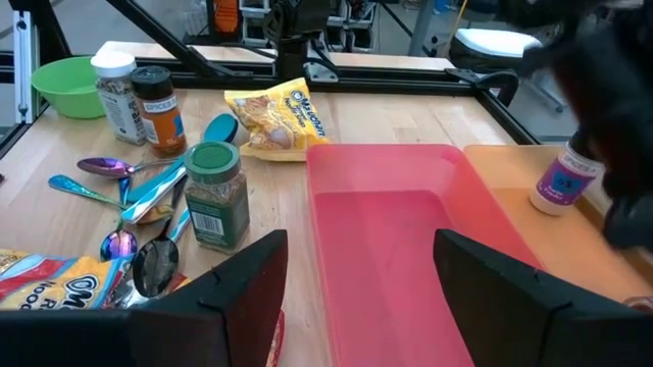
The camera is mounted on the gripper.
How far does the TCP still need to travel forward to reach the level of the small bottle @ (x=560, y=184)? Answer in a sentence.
The approach depth from the fingertips to the small bottle @ (x=560, y=184) is about 27.3 centimeters.
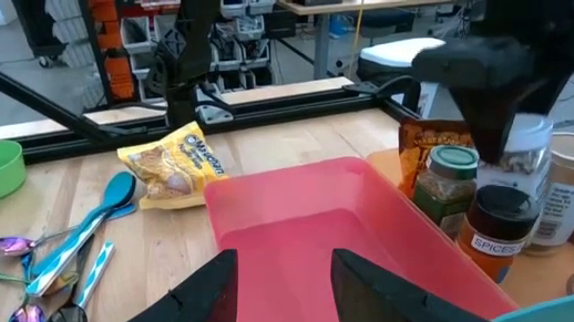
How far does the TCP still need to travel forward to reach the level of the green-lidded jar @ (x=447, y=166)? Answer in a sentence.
The approach depth from the fingertips to the green-lidded jar @ (x=447, y=166) is about 21.1 centimeters.
